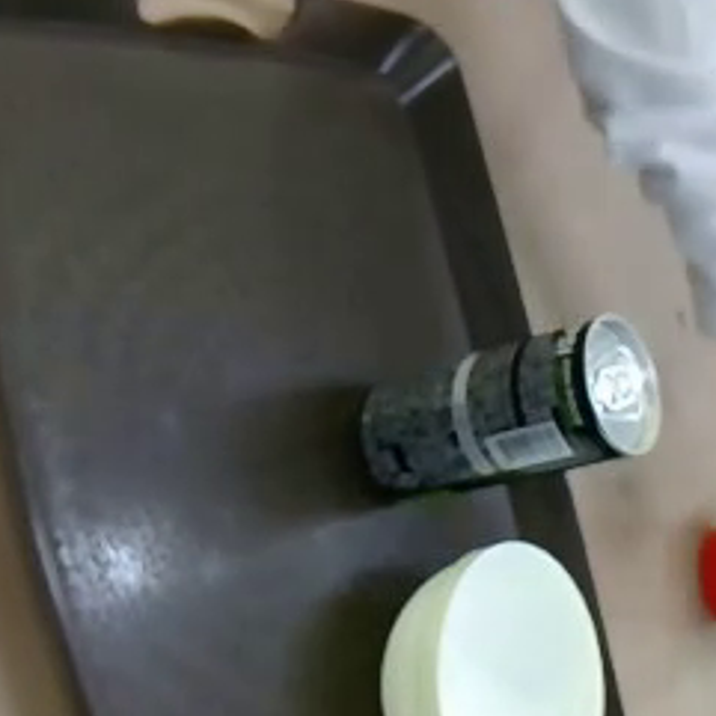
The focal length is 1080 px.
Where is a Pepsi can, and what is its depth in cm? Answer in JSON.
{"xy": [518, 405], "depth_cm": 37.5}
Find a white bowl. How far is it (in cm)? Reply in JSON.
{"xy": [500, 681], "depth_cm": 40.5}
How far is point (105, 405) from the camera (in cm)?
33.9
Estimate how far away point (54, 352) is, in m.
0.327
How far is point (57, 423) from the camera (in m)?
0.324
